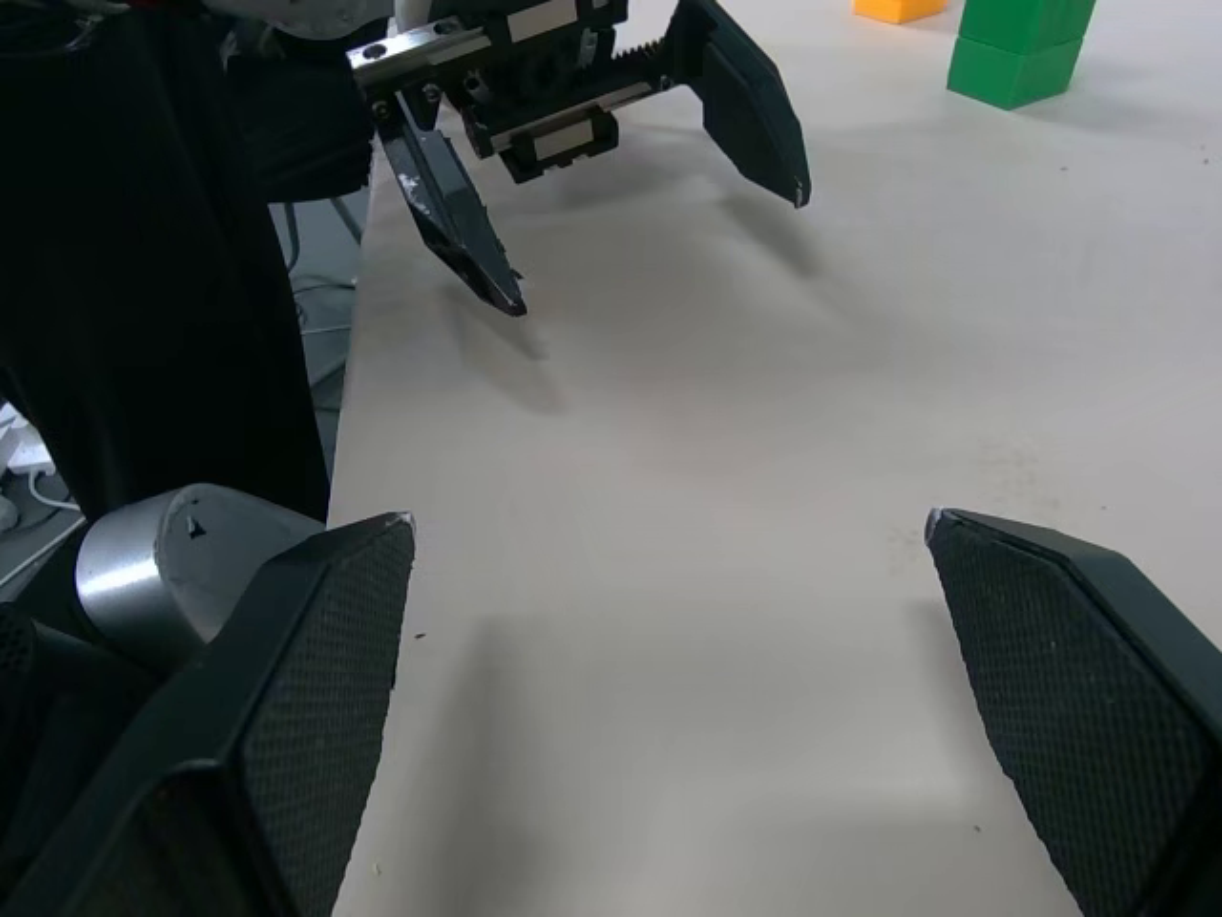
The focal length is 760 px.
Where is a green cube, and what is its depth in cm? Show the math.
Location: (1020, 42)
Edge pixels: (949, 72), (1072, 74)
Apparent span = √((1072 - 949)² + (74 - 72)²) = 123 px
Physical span ≈ 4.2 cm
Depth = focal length × physical span / apparent span = 760 × 4.2 / 123 = 26.0 cm
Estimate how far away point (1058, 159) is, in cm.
23.8
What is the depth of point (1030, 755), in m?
0.078
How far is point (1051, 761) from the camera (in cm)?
7.4
